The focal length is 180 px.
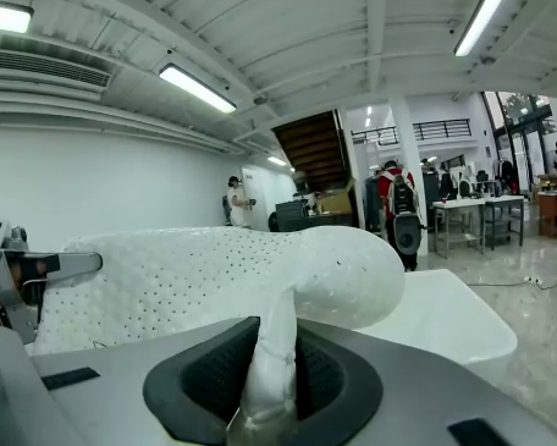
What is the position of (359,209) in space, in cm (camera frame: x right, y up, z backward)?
(131.1, 22.0, -285.1)

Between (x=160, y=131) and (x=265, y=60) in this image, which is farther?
(x=160, y=131)

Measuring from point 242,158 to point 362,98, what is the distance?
312.9 centimetres

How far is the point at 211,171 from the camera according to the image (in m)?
3.585

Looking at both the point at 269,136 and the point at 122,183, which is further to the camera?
the point at 269,136

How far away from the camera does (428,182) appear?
8.269 ft

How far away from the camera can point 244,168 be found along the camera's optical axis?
464.8 centimetres

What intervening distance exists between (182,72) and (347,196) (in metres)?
2.586

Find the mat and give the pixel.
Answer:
(274, 363)

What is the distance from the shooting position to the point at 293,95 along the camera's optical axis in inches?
103.94

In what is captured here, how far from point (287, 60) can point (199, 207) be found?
268.0 centimetres

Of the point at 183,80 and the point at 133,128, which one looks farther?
the point at 133,128

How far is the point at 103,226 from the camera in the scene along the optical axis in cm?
170.6

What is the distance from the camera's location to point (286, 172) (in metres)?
6.196

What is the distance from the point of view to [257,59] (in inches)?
67.73

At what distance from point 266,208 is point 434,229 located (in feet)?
13.840

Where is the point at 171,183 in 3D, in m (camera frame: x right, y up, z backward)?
(-1.722, 0.641, -2.705)

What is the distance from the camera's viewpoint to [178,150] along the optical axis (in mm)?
2871
